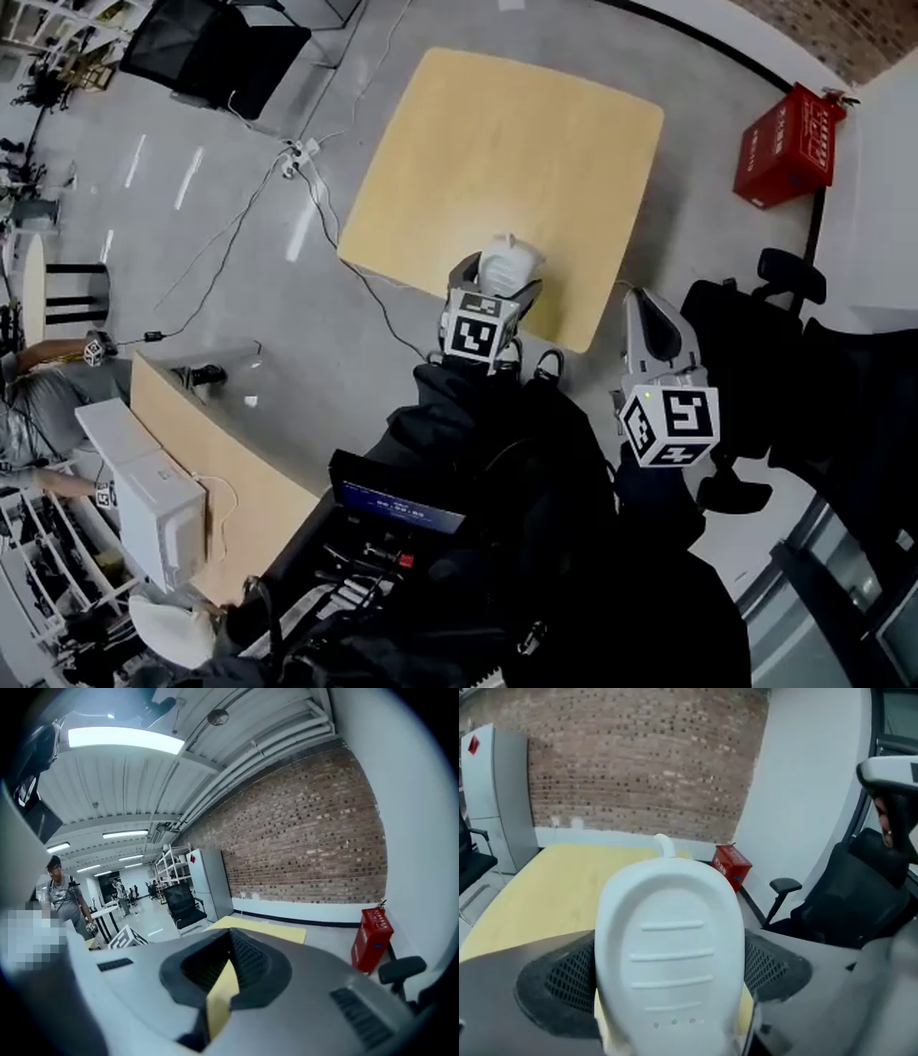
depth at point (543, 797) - 37.8 inches
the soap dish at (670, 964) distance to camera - 2.7 inches
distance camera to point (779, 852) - 48.7 inches
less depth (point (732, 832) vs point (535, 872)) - point (535, 872)
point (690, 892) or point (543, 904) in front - point (690, 892)
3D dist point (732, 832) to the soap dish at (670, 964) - 76.8 inches
